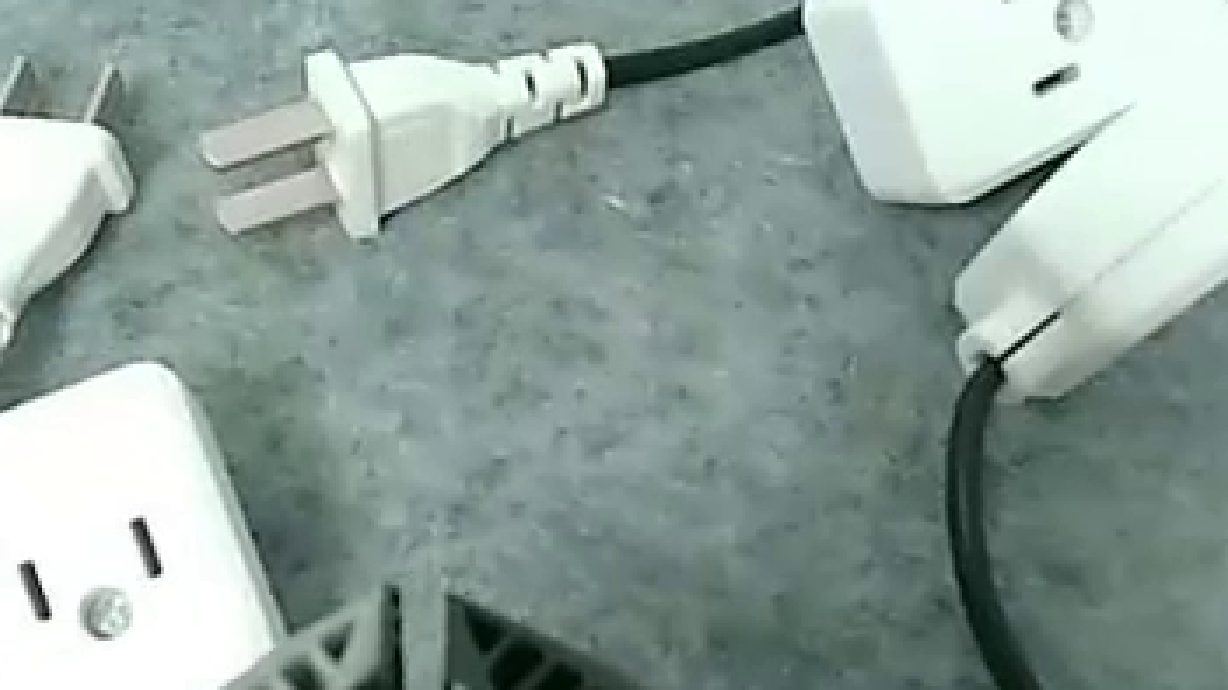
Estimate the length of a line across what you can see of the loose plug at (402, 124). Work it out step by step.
Physical span ≈ 2.0 cm
Endpoints: (400, 55), (405, 206)
Span in pixels = √((405 − 400)² + (206 − 55)²) = 151 px
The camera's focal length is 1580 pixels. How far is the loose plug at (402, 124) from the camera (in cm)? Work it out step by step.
Distance from the camera = focal length × physical span ÷ span in pixels = 1580 × 2.0 ÷ 151 = 20.9 cm
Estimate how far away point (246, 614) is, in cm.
16.3
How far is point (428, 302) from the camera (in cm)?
20.4
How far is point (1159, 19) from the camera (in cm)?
19.4
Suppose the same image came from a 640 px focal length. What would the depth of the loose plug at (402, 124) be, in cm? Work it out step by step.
Distance from the camera = focal length × physical span ÷ span in pixels = 640 × 2.0 ÷ 151 = 8.5 cm
